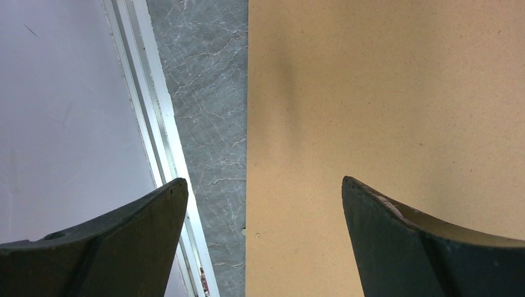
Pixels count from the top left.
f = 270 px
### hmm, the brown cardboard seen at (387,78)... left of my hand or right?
Right.

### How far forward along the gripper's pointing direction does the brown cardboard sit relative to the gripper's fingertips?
Roughly 4.0 inches.

